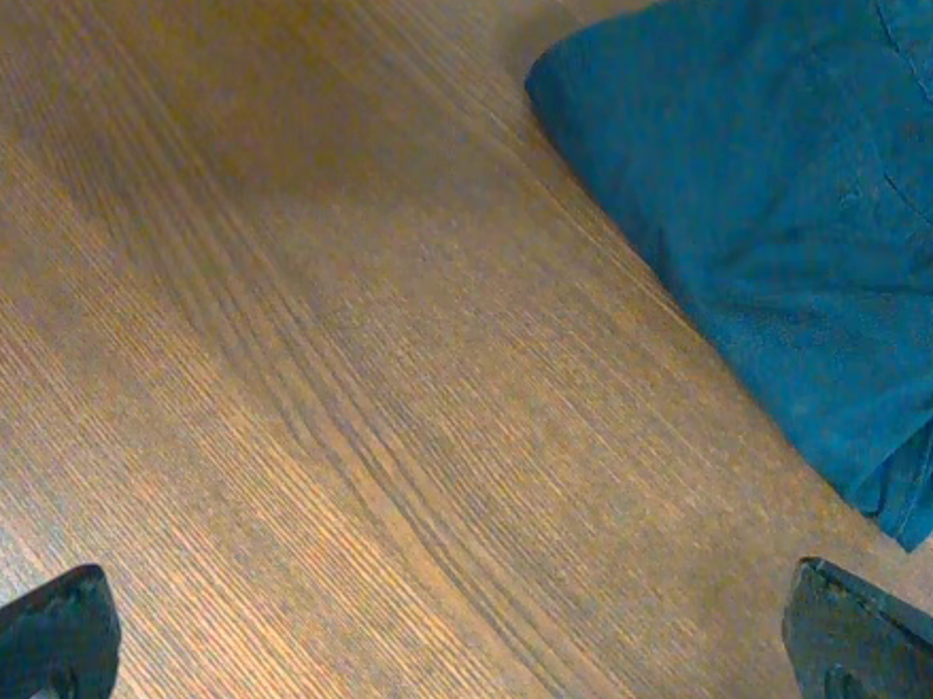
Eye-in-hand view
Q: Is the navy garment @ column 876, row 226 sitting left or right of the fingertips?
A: Right, I think.
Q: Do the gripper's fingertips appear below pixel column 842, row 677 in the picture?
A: No.
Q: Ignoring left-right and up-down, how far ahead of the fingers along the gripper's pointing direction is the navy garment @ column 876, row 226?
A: Around 9.7in to go.
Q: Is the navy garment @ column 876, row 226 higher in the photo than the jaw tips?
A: Yes.
